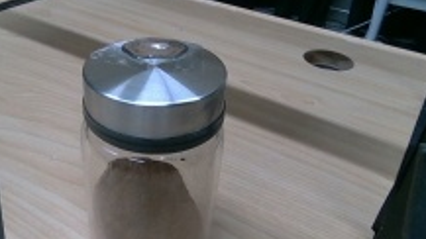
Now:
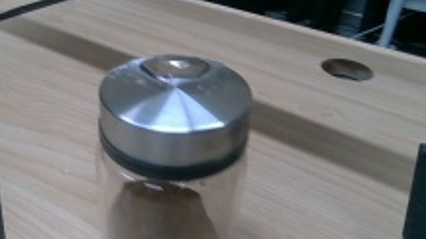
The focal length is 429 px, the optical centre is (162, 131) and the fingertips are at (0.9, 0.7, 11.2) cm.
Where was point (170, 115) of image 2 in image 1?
[150, 91]
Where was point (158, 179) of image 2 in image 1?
[139, 153]
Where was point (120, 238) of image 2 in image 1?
[105, 213]
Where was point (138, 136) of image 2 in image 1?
[120, 110]
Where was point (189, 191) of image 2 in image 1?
[169, 165]
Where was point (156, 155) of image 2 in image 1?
[137, 128]
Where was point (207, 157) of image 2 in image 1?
[184, 130]
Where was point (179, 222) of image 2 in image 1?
[161, 195]
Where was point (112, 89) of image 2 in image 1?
[95, 69]
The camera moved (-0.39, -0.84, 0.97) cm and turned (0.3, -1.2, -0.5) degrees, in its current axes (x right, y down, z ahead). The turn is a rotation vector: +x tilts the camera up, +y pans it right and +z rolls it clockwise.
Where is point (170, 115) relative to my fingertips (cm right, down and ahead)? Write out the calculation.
In image 1: (150, 91)
Lens distortion: small
With the camera's turn undone = (150, 91) rotated by (-0.3, 1.2, 0.5) degrees = (159, 93)
Disparity in y = 93 - 115 = -22 px
Pixels from centre = 93 - 131 = -38 px
Depth = (focal length * move down - pixels from centre * move ahead) / disparity = (429 * (-0.84) - (-38) * 0.97) / (-22) = (-360.36 - (-36.86)) / (-22) = -323.5 / (-22) = 14.7 cm
Right of the camera = (x - centre x) * depth / focal length = (170 - 162) * 14.7 / 429 = 0.3 cm
Down from the camera = (y - centre y) * depth / focal length = (115 - 131) * 14.7 / 429 = -0.5 cm
From the fingertips = (right, down, depth) - fingertips = (0.3, -0.5, 14.7) - (0.9, 0.7, 11.2) = (-0.6, -1.2, 3.5) cm
Between the fingers? no
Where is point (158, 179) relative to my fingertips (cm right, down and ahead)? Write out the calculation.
In image 1: (139, 153)
Lens distortion: small
With the camera's turn undone = (139, 153) rotated by (-0.3, 1.2, 0.5) degrees = (148, 155)
Disparity in y = 155 - 179 = -24 px
Pixels from centre = 155 - 131 = 24 px
Depth = (focal length * move down - pixels from centre * move ahead) / disparity = (429 * (-0.84) - 24 * 0.97) / (-24) = (-360.36 - 23.28) / (-24) = -383.64 / (-24) = 16.0 cm
Right of the camera = (x - centre x) * depth / focal length = (158 - 162) * 16.0 / 429 = -0.1 cm
Down from the camera = (y - centre y) * depth / focal length = (179 - 131) * 16.0 / 429 = 1.8 cm
From the fingertips = (right, down, depth) - fingertips = (-0.1, 1.8, 16.0) - (0.9, 0.7, 11.2) = (-1.0, 1.1, 4.8) cm
Between the fingers? no
